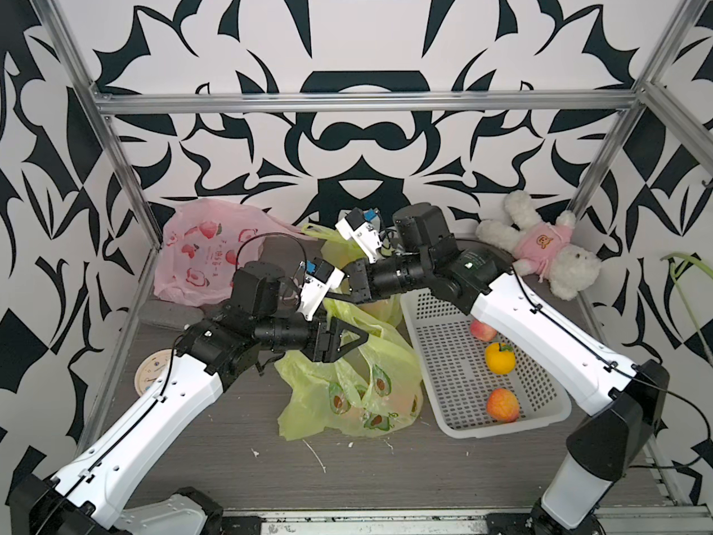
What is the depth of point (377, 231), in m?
0.665
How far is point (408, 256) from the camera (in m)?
0.624
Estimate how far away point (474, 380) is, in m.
0.946
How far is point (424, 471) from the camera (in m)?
0.834
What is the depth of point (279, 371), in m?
0.752
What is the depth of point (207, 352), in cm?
51.6
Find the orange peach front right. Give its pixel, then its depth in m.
(502, 405), 0.849 m
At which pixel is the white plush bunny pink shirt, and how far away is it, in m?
(547, 250), 1.096 m
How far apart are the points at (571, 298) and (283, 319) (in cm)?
80.6
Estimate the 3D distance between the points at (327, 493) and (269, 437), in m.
0.158
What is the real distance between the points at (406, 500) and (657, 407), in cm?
48.8
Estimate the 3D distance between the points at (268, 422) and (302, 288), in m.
0.387
